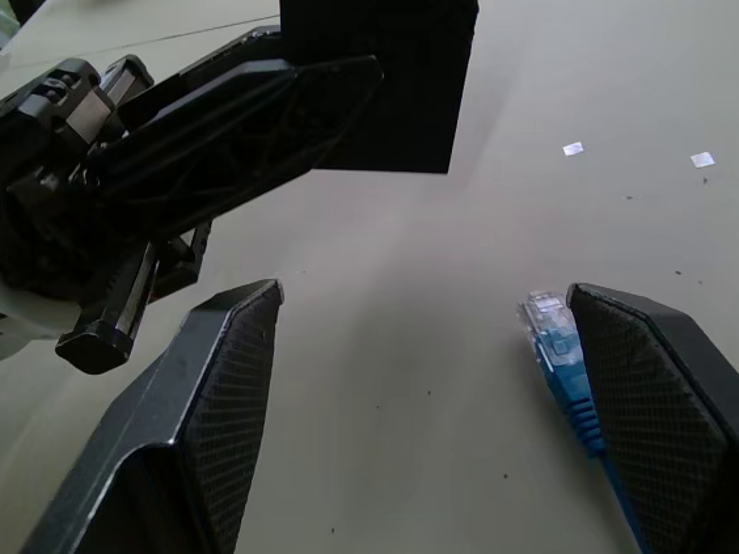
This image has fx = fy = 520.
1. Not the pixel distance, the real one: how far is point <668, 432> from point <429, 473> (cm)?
~7.8 centimeters
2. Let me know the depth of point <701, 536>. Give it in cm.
~6.2 centimeters
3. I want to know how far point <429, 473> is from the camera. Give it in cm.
~13.4 centimeters
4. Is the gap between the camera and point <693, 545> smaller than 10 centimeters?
yep
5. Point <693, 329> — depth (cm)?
~7.2 centimeters
